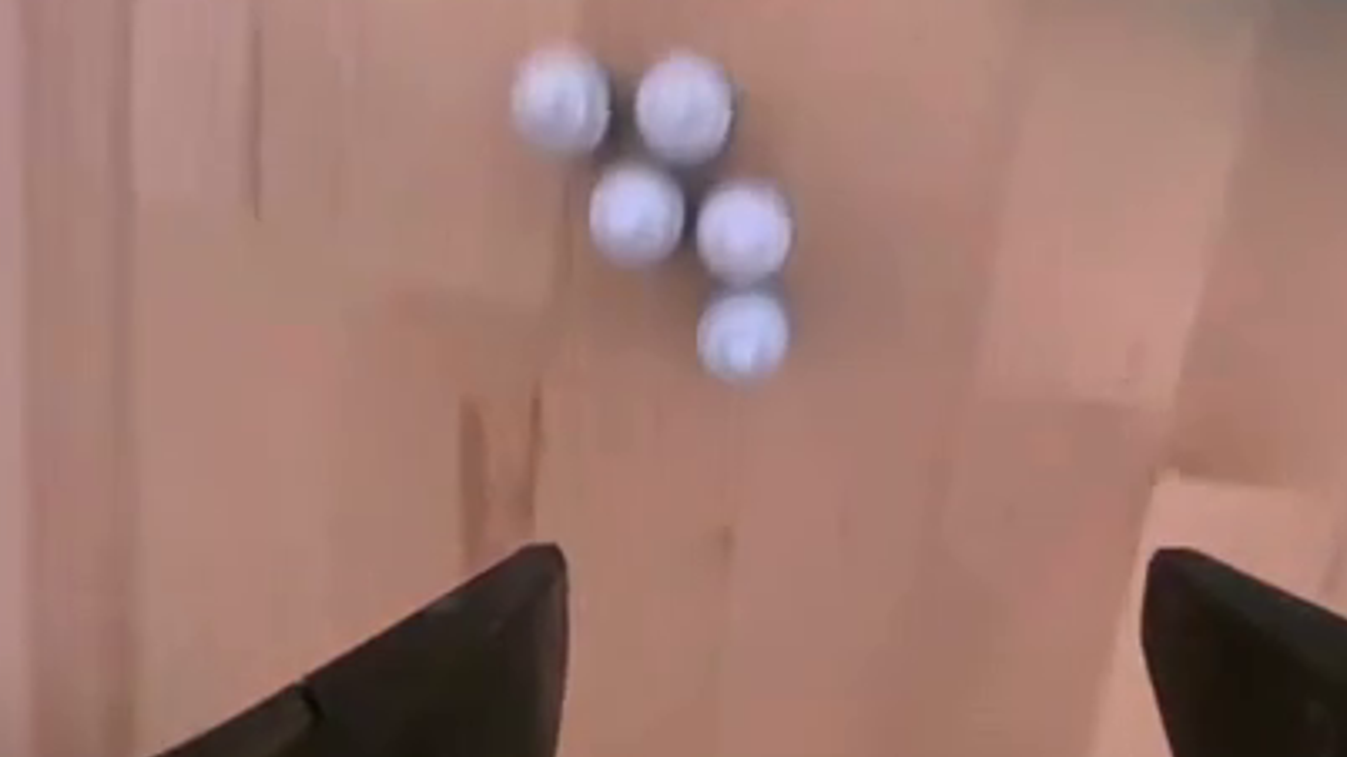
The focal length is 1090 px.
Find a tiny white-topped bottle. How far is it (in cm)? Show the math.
Pixel: (561, 88)
Edge pixels: (562, 48), (562, 155)
Apparent span = 155 - 48 = 107 px
Actual span: about 1.8 cm
Distance from the camera = focal length * actual span / apparent span = 1090 * 1.8 / 107 = 18.3 cm
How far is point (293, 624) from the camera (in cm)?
25.6
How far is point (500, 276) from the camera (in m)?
0.236
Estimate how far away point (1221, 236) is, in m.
0.234
